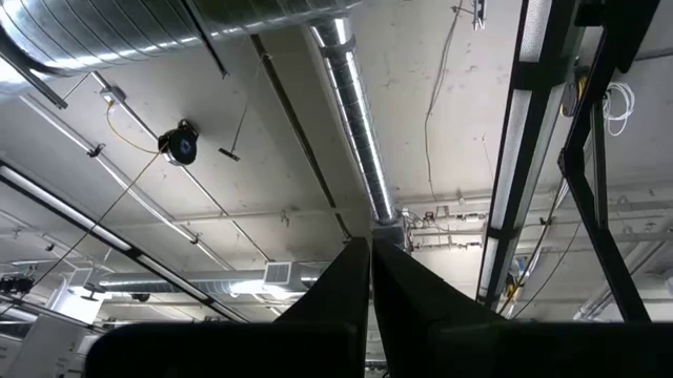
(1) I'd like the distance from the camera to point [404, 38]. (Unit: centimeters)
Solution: 189.7 centimeters.
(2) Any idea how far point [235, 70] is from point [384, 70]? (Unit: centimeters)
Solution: 92.5 centimeters.
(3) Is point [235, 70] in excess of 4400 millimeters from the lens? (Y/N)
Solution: N.
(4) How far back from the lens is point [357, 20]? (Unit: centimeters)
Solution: 185.2 centimeters.
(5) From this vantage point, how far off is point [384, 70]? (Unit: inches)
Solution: 81.0 inches.
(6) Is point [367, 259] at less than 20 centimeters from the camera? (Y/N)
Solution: Y.
